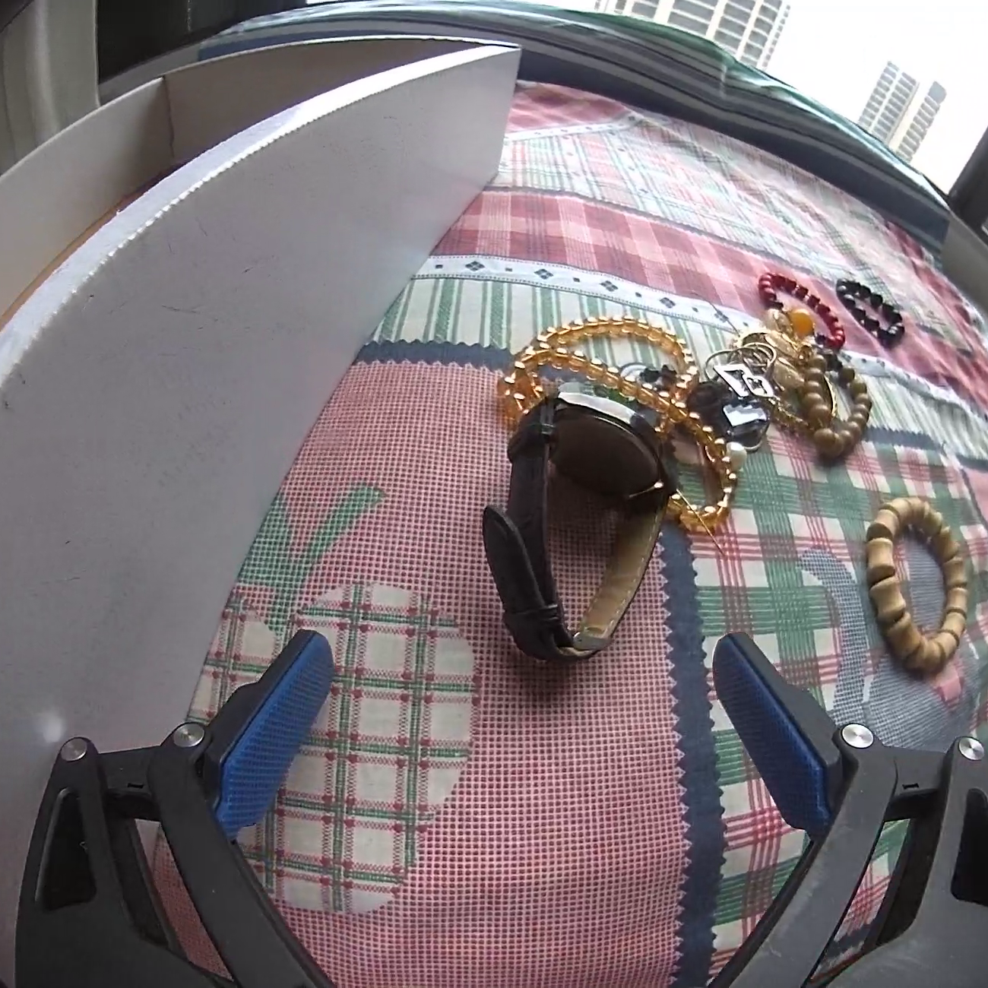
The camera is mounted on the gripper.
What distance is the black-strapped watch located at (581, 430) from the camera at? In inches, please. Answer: About 5.3 in
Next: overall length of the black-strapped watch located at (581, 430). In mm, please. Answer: About 74 mm
